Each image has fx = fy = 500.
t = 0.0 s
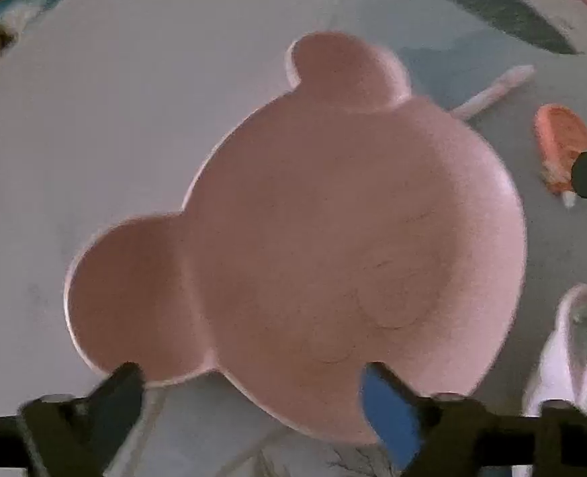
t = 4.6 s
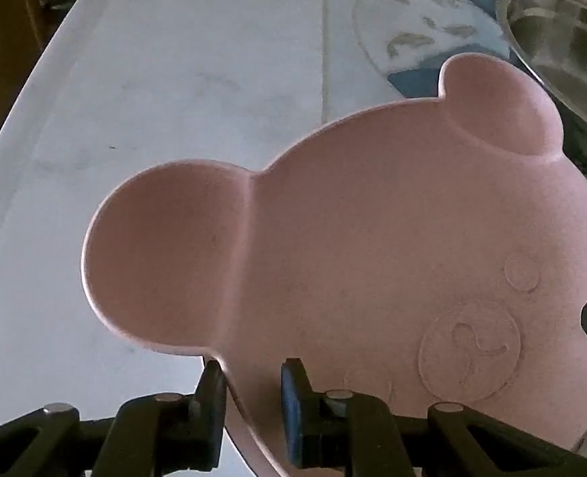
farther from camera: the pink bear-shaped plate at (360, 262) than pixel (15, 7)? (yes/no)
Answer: No.
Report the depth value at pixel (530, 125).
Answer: Approximately 22.1 cm.
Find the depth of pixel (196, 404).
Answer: Approximately 9.9 cm.
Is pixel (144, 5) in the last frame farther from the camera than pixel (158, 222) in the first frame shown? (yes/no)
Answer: Yes.
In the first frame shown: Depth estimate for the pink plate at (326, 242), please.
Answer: Approximately 24.3 cm.
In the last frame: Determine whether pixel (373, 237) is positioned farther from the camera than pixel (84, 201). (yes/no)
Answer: No.
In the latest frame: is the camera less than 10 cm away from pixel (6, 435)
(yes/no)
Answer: Yes.
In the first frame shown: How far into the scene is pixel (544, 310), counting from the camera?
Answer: Approximately 26.7 cm.
